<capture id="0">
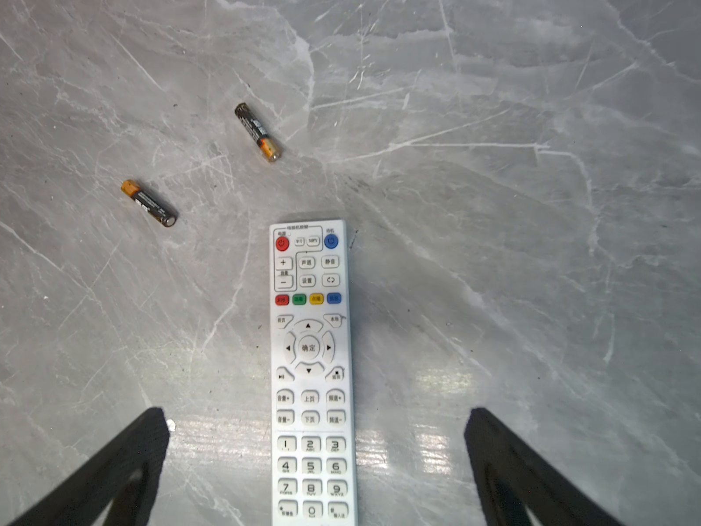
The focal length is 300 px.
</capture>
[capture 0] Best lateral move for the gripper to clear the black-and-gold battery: right.
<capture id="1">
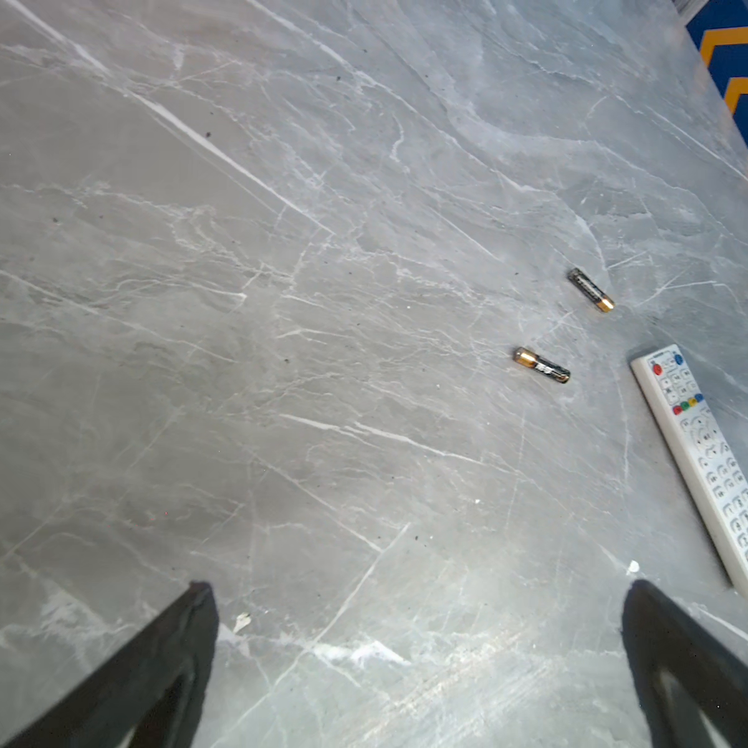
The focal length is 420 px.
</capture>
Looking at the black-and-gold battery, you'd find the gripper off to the left in this shot.
